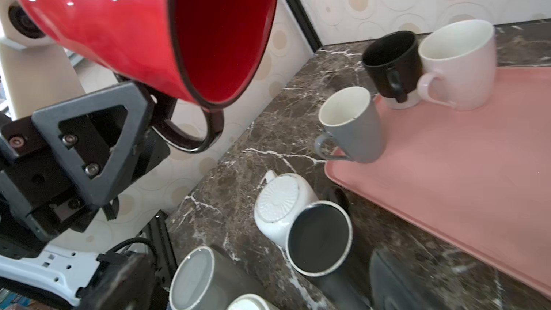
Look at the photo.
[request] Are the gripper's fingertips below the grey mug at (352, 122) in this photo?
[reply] Yep.
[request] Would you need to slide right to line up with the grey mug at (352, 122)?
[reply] yep
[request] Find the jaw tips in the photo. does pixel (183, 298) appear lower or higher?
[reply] Pixel (183, 298) is lower in the photo.
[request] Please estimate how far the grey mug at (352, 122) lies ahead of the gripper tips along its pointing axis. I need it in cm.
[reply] 24.7 cm in the pointing direction.
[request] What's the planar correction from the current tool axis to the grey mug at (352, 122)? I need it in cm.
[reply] Move 12.8 cm right and 6.4 cm down.
